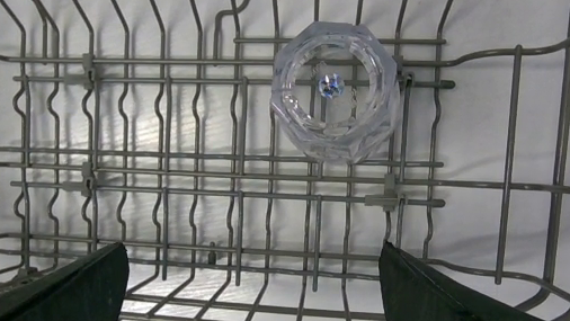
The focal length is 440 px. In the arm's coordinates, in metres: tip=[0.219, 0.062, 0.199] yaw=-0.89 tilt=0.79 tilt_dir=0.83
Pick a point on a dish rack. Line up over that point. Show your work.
Dish rack: at (224, 77)
Going straight down, the gripper lands at: (300, 203)
Offset right in the picture ≈ -0.057 m
Offset up in the picture ≈ 0.095 m
Picture right, in the arm's axes = (cos(yaw), sin(yaw)) = (cos(-0.89), sin(-0.89)) = (0.629, -0.777)
Picture up, in the arm's axes = (-sin(yaw), cos(yaw)) = (0.777, 0.629)
Move = offset right · picture right + offset up · picture up = -0.057 · (0.629, -0.777) + 0.095 · (0.777, 0.629) = (0.038, 0.104) m
Goal = tip + move = (0.219, 0.062) + (0.038, 0.104) = (0.257, 0.166) m
Length of the move = √(0.038² + 0.104²) = 0.111 m
Already lined up (within 0.02 m)? 0.111 ≥ 0.02, so no
